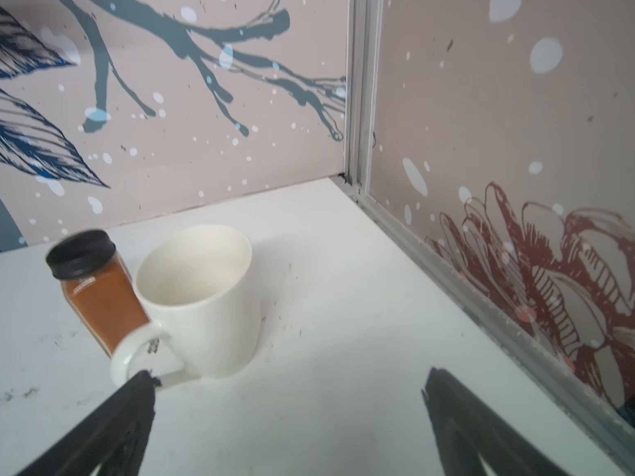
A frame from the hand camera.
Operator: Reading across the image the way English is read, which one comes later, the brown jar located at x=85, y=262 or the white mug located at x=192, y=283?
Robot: the white mug
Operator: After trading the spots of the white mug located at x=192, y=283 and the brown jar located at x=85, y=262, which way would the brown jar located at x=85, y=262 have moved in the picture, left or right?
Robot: right
